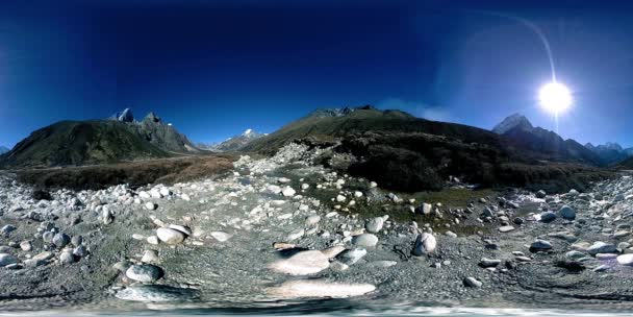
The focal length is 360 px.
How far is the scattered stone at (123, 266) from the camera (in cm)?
671.9
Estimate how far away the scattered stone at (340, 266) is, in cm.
701.6
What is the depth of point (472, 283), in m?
6.109
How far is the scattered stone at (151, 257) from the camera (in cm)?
726.6
